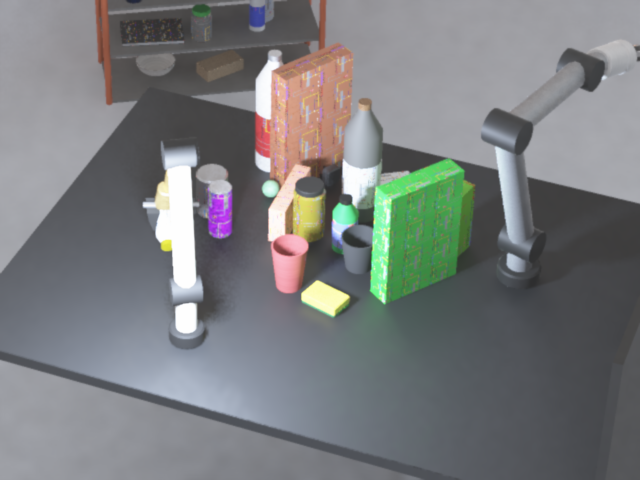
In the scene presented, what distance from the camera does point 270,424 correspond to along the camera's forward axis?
13.801 feet

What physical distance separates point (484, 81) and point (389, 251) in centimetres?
218.9

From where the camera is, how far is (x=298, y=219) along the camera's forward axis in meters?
4.643

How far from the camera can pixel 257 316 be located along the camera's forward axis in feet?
14.673

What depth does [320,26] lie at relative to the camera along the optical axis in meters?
6.331

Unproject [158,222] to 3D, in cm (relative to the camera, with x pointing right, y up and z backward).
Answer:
(-36.1, 3.9, -456.1)

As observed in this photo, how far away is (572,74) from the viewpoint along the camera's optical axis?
14.515 ft

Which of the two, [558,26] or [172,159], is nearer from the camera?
[172,159]

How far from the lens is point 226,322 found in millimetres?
4454

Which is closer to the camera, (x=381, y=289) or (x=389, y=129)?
(x=381, y=289)

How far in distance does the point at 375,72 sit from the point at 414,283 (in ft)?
6.898

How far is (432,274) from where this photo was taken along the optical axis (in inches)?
179.32

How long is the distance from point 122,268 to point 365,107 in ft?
2.149

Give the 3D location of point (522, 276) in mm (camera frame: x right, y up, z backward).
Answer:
(451, -81, -4547)

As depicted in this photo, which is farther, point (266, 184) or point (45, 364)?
point (266, 184)

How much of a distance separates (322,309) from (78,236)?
2.013ft

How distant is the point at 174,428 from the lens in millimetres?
5236
